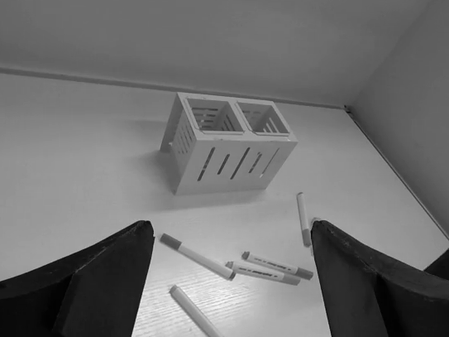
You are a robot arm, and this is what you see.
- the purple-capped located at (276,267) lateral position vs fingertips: 6cm to the right.
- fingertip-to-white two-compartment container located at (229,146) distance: 35cm.
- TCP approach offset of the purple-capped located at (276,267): 15cm.
